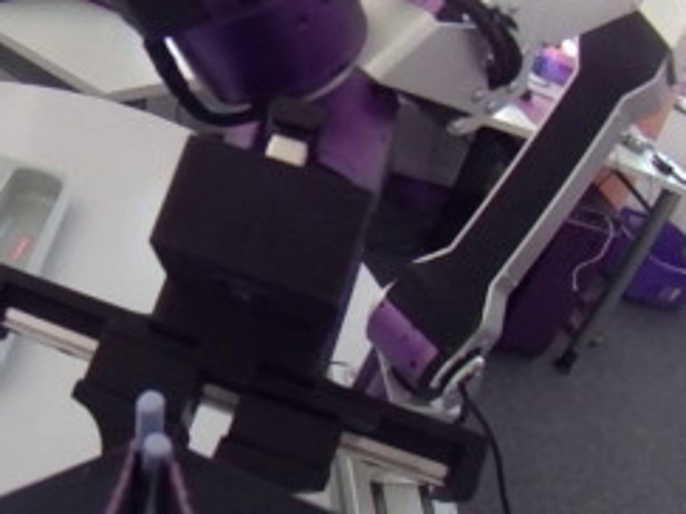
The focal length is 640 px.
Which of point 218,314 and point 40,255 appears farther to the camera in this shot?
point 40,255

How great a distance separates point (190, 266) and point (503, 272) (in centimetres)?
31.4

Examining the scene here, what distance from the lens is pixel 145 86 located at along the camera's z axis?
0.97 metres

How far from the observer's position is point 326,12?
0.17 meters

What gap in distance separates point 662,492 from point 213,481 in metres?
2.10

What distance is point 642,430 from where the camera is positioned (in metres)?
1.96

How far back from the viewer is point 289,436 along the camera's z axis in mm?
167

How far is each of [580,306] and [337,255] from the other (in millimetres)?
2309

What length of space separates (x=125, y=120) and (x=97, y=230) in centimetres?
27.7

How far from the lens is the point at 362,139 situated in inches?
8.17

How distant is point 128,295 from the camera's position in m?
0.56

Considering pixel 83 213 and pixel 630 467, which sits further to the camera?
pixel 630 467

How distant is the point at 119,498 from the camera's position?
73 mm

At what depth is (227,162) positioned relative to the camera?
0.444 feet

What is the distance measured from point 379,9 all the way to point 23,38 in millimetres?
1029

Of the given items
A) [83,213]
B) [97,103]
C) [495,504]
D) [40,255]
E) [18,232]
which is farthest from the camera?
[495,504]

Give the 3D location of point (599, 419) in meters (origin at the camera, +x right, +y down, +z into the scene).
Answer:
(0.859, 0.490, 1.920)

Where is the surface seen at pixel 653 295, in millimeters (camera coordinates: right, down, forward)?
(1405, 140, 2618)

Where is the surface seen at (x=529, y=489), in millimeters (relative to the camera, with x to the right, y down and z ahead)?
(521, 585, 1568)

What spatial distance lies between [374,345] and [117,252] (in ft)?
0.99

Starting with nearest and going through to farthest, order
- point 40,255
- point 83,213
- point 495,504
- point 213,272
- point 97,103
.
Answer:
point 213,272, point 40,255, point 83,213, point 97,103, point 495,504

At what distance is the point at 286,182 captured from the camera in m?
0.14

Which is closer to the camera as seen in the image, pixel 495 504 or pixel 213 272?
pixel 213 272
